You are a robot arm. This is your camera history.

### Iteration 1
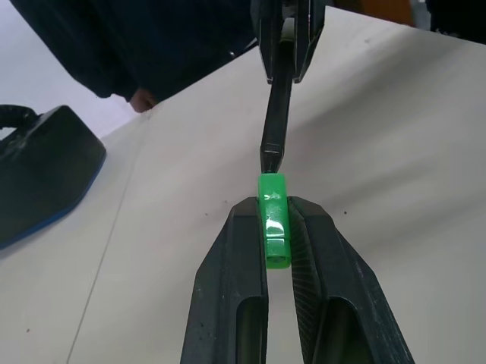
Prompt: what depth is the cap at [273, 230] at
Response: 0.091m

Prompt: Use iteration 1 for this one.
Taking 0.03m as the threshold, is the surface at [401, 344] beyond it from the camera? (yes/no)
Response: Yes


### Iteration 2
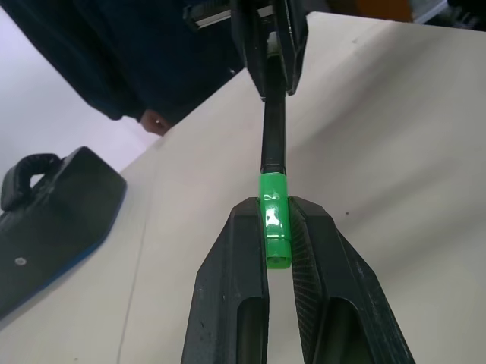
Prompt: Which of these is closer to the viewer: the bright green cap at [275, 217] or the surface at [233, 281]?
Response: The surface at [233, 281]

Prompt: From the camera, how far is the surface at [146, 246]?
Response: 0.344m

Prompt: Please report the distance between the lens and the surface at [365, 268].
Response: 0.067m


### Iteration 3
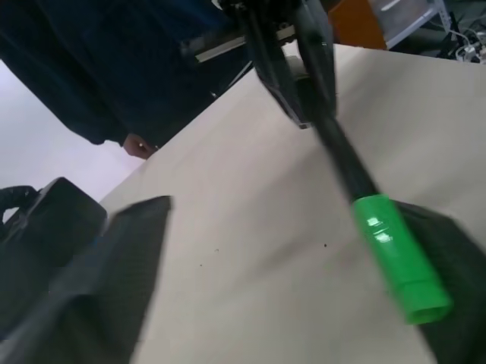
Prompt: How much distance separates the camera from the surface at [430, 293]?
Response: 0.064m

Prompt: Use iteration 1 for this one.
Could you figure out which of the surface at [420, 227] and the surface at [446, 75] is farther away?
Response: The surface at [446, 75]

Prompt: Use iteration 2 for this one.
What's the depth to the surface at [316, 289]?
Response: 0.063m

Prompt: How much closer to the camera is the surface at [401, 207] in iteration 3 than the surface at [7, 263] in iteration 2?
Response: 0.334m

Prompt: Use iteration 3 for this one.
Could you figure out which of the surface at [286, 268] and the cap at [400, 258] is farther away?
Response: The surface at [286, 268]

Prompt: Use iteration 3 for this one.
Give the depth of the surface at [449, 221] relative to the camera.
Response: 0.071m

